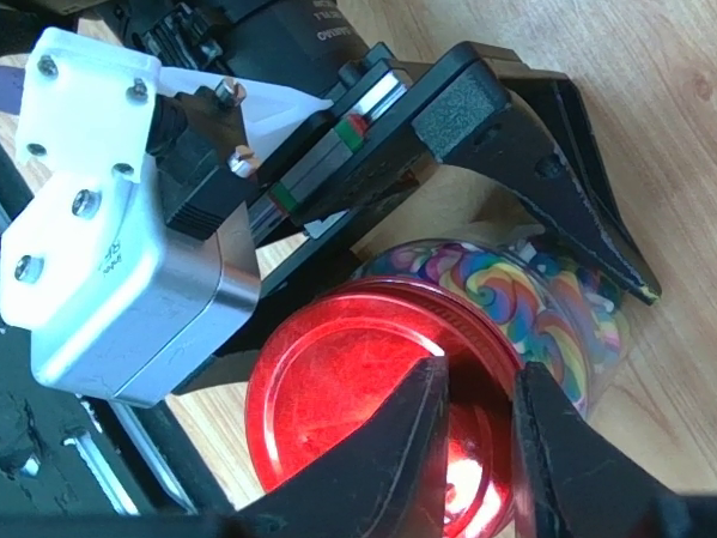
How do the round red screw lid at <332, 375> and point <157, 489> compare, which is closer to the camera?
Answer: The round red screw lid at <332, 375> is nearer.
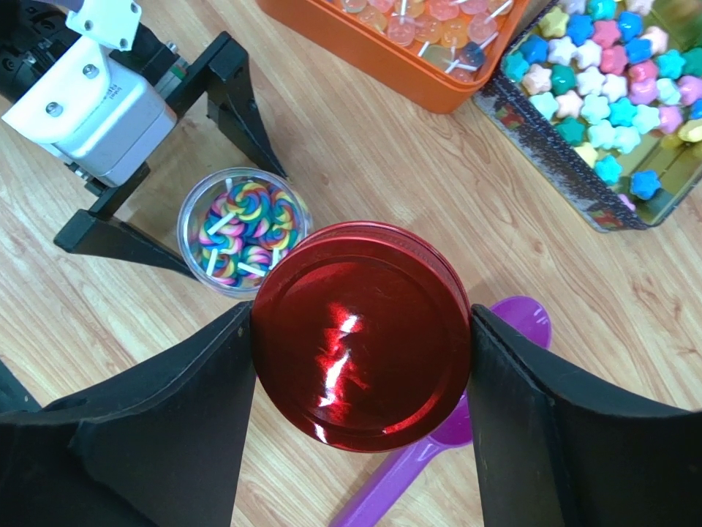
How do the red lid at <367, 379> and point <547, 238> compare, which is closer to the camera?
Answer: The red lid at <367, 379> is nearer.
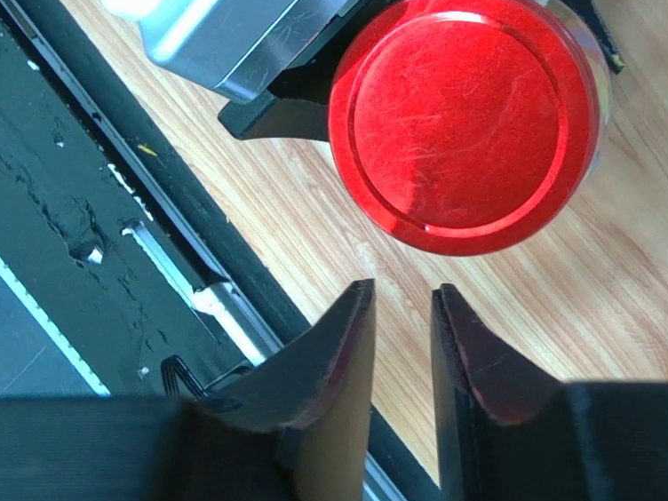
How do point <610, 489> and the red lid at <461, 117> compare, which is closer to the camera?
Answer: Point <610, 489> is nearer.
